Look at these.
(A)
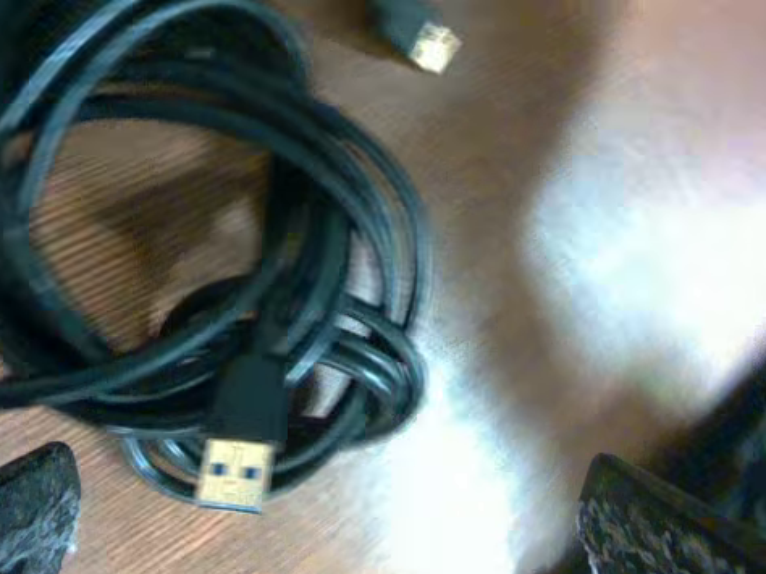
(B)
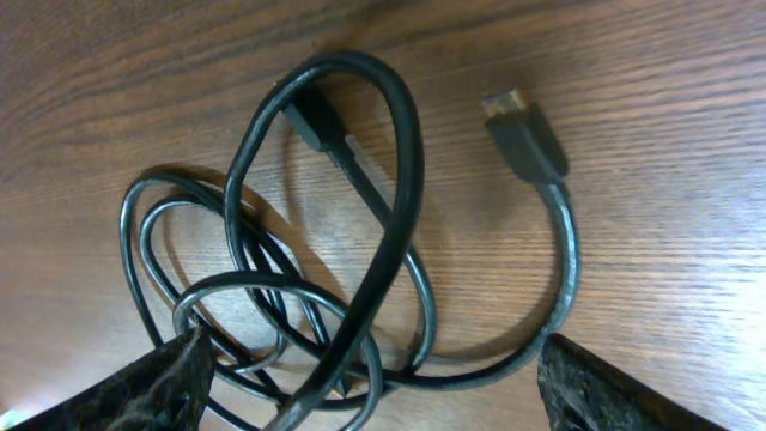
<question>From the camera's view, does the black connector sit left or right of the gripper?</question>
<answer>right</answer>
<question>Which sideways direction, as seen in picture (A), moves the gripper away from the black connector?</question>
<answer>right</answer>
